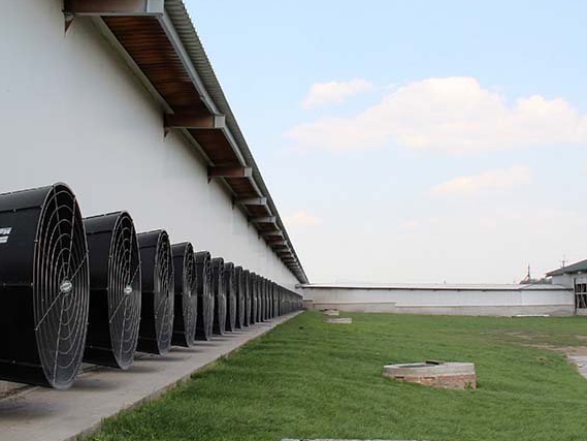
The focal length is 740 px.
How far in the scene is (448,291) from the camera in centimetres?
6230

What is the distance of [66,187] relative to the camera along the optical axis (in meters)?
5.55

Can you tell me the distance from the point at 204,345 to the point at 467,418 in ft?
20.6

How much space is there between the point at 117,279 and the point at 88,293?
32.5 inches

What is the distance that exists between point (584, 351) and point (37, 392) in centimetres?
1967

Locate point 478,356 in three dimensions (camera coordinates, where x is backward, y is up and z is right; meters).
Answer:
(-16.83, -3.08, 4.14)

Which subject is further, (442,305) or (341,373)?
(442,305)

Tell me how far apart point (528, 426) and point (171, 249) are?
514 centimetres

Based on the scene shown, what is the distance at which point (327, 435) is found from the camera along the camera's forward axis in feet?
19.1

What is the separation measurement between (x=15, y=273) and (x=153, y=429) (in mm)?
1508

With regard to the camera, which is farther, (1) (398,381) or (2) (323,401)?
(1) (398,381)

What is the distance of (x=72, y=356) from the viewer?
5.88 metres

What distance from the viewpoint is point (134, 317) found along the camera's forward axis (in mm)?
7802

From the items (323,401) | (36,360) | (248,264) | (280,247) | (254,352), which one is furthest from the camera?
(280,247)

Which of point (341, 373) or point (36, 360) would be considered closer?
point (36, 360)

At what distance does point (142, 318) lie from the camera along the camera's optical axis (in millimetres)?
8648

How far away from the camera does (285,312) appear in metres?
38.9

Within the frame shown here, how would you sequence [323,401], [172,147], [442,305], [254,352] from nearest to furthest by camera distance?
[323,401], [254,352], [172,147], [442,305]

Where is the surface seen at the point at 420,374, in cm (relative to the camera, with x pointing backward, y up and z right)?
(-1068, -222, 182)

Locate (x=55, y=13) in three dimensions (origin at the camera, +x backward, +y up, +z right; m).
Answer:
(-8.27, 2.31, -2.68)

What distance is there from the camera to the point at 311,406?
23.9 feet

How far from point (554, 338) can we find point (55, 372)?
86.6 ft

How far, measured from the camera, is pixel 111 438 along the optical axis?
499 centimetres
